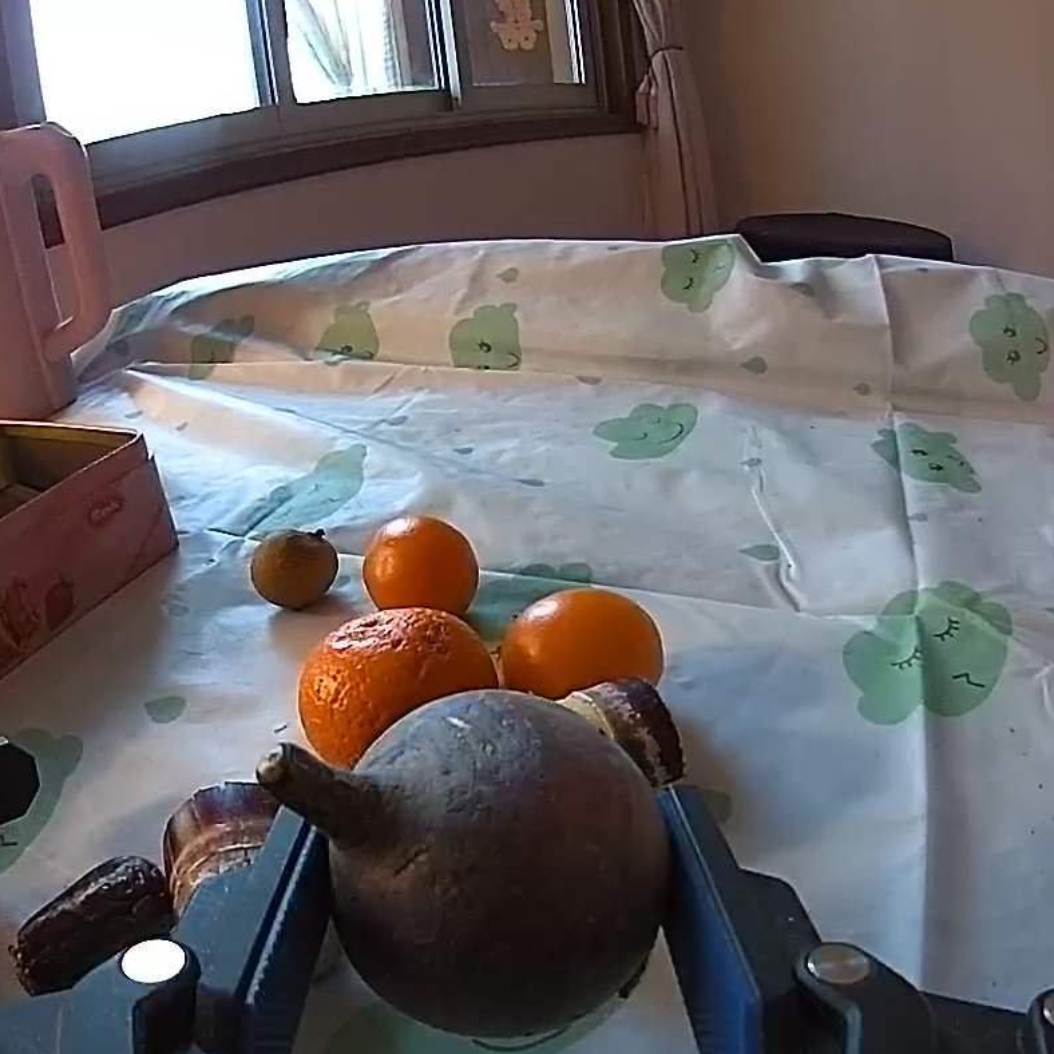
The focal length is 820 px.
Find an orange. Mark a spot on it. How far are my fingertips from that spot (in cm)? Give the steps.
Where the fingertips would meet: at (495, 816), depth ≈ 12.9 cm
Orange: at (379, 668), depth ≈ 17.7 cm
Ahead = object depth - fingertip depth = 17.7 - 12.9 = 4.8 cm
Right of the fingertips ≈ -2.5 cm
Down from the fingertips ≈ -1.9 cm
Total distance = sqrt(ahead^2 + right^2 + down^2) = sqrt(4.8^2 + (-2.5)^2 + (-1.9)^2) = 5.7 cm
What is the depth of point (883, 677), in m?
0.198
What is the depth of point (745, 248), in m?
0.433
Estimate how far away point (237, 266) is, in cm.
138.1
